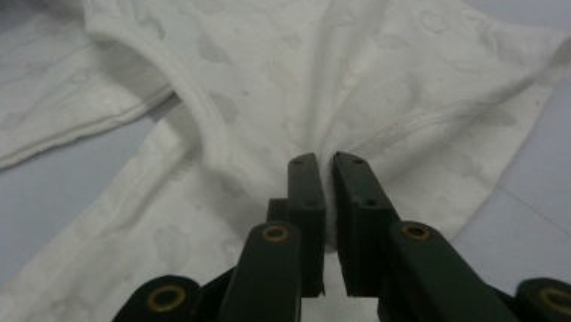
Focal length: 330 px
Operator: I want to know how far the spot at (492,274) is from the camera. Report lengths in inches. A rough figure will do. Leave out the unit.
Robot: 5
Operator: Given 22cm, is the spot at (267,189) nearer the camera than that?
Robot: yep
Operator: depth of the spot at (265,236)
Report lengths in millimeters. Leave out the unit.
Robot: 71
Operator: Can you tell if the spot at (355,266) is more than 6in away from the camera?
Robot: nope
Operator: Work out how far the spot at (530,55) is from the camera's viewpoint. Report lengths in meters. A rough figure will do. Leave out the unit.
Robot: 0.17
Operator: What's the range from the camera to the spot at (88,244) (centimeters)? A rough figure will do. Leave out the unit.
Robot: 14
